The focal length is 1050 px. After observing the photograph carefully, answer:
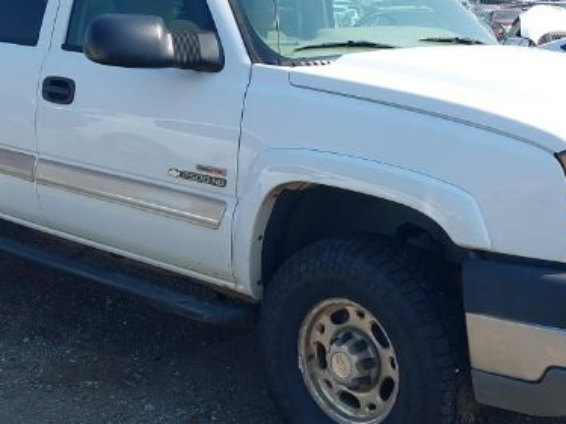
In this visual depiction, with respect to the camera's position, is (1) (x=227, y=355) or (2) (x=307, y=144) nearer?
(2) (x=307, y=144)

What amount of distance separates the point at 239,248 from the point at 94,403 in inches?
42.0

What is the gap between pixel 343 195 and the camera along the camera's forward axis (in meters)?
4.03

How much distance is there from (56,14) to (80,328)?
1658mm

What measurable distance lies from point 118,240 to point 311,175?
1.24 m

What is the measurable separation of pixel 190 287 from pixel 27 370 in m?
0.86

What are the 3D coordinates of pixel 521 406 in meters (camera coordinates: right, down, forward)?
(0.78, 0.63, 3.43)

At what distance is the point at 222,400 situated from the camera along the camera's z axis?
15.2ft

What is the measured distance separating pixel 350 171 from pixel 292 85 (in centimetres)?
46

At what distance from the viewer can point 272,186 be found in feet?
12.8

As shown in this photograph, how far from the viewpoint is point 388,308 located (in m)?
3.59

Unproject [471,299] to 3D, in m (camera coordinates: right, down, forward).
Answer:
(0.61, 0.28, 3.39)

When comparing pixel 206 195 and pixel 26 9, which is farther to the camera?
pixel 26 9

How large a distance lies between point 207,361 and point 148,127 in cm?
131

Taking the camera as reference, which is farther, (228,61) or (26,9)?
(26,9)

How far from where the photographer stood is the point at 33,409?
4530 mm

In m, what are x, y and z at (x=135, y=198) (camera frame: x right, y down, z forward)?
(-0.63, -0.06, 4.47)

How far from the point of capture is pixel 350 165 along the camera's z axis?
365 cm

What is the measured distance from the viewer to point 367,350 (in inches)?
149

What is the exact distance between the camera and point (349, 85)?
12.3 feet

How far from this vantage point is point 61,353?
517 centimetres
